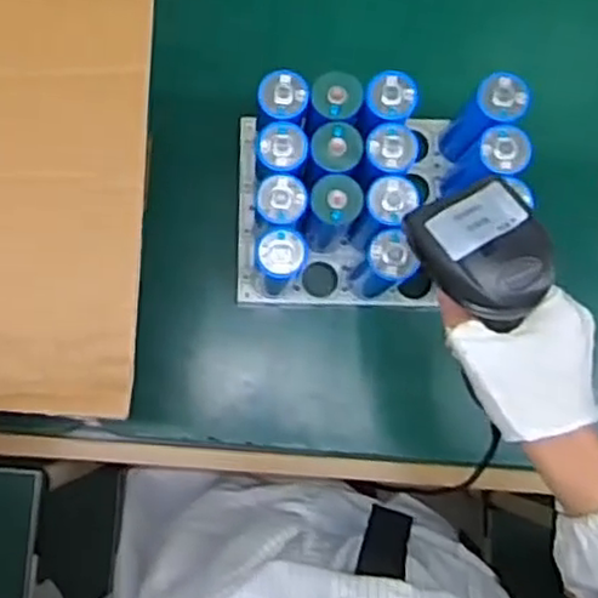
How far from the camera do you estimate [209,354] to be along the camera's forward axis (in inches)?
29.70

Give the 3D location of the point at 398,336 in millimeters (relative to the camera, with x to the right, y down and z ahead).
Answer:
(96, 36, 824)

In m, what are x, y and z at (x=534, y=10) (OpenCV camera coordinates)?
(0.253, -0.314, 0.908)

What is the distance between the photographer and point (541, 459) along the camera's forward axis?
0.522 m

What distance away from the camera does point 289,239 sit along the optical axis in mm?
620

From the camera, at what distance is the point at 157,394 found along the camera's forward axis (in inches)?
29.92

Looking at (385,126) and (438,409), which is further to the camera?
(438,409)

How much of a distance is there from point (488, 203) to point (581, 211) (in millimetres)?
386

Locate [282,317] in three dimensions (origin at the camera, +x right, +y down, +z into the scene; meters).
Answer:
(-0.017, 0.017, 0.775)

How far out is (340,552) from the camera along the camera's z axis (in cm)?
57.1

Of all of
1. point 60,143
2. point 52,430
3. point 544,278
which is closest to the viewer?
point 544,278

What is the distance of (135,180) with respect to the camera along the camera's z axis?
0.515 m

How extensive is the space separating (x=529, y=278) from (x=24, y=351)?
0.307 meters

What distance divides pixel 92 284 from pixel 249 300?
255 millimetres

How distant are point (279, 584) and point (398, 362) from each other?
1.237 ft

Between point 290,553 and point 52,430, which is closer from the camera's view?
point 290,553

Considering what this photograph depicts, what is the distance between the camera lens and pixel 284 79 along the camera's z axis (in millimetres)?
645

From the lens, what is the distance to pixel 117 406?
1.624ft

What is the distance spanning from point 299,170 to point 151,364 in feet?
0.824

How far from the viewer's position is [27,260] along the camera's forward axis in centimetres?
51.6

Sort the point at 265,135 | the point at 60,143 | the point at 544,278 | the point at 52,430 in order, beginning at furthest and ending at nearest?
the point at 52,430 → the point at 265,135 → the point at 60,143 → the point at 544,278

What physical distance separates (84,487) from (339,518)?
1.463 ft

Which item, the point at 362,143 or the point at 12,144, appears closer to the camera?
the point at 12,144
